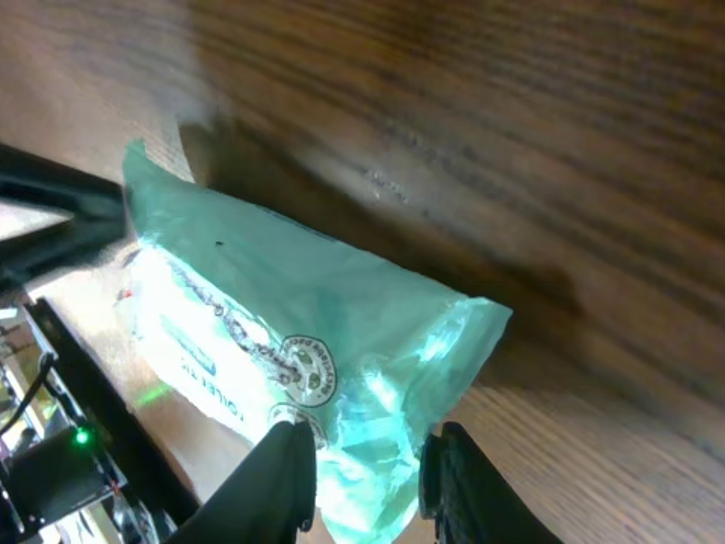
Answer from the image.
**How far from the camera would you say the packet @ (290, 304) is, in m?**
0.104 m

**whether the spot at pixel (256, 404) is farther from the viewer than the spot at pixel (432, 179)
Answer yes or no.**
yes

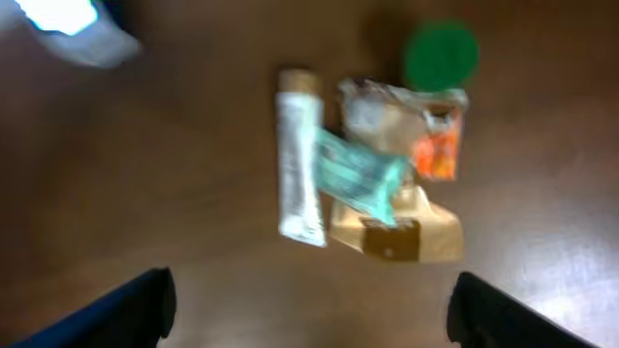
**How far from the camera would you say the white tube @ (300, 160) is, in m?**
0.376 m

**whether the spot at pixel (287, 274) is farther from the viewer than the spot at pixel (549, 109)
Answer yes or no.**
yes

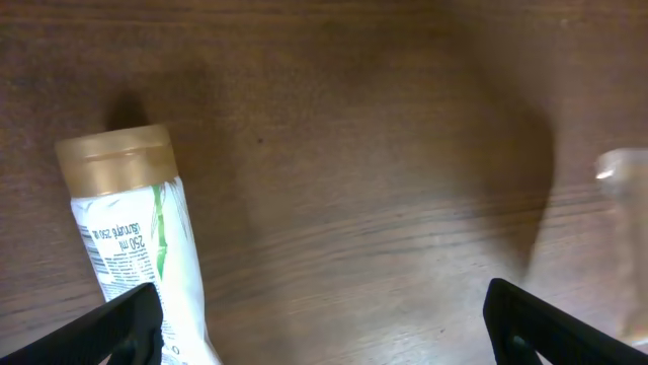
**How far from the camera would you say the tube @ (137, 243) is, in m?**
0.146 m

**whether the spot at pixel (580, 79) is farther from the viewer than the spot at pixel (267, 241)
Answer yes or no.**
yes

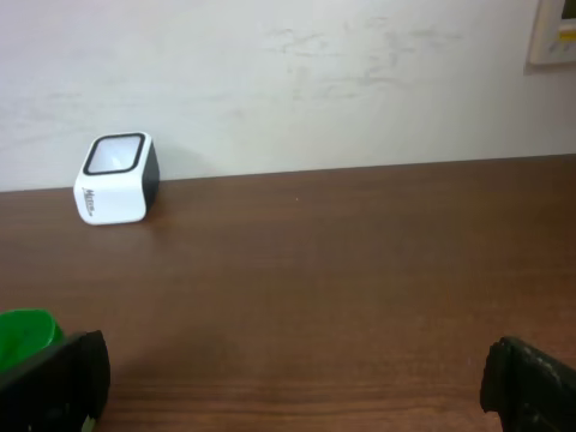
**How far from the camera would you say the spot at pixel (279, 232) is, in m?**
0.473 m

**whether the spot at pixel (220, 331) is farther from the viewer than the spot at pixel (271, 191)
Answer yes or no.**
no

